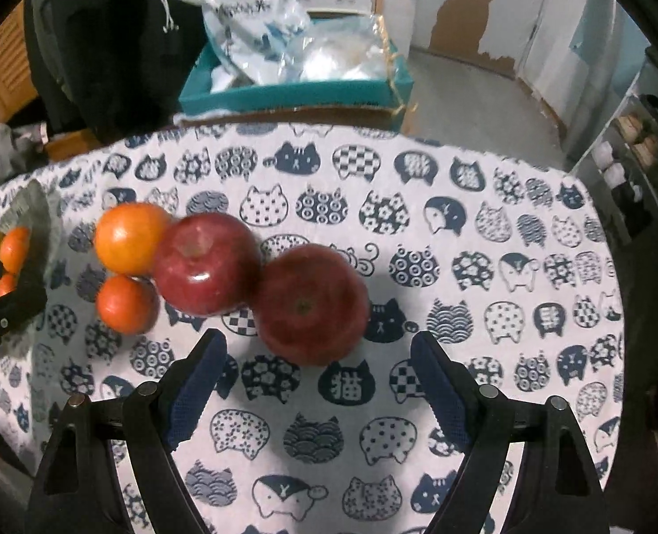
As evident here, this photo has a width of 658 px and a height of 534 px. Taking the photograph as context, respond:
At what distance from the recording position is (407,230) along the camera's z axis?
214 millimetres

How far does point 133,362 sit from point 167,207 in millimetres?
140

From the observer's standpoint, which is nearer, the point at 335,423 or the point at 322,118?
the point at 335,423

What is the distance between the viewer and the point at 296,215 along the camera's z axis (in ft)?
0.696

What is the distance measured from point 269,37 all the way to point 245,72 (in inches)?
2.85

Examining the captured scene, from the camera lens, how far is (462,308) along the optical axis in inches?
7.70

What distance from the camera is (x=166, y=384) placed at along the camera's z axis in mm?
71

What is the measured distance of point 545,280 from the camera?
196 millimetres

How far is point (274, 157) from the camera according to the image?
0.723 ft

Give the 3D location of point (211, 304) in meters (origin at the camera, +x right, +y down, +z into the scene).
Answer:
(-0.067, 0.022, 0.145)

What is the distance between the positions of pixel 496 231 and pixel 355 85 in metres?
0.267

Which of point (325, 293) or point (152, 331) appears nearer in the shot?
point (325, 293)

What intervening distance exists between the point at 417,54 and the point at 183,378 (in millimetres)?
1610

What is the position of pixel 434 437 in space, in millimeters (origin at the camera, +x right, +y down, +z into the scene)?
(76, 121, 157)

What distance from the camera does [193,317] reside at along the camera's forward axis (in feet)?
0.612

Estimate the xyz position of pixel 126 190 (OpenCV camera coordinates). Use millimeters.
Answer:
(-204, -77, 213)

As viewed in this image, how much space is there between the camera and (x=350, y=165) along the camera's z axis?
222 millimetres

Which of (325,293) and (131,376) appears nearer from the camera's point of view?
(325,293)

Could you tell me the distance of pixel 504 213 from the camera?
0.710 feet

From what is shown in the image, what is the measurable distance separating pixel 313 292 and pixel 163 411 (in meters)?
0.091

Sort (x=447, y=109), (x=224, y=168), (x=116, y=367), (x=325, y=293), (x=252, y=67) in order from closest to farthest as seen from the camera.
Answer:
(x=325, y=293) → (x=116, y=367) → (x=224, y=168) → (x=252, y=67) → (x=447, y=109)

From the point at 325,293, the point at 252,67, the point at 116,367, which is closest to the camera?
the point at 325,293

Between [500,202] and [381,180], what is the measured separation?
119 millimetres
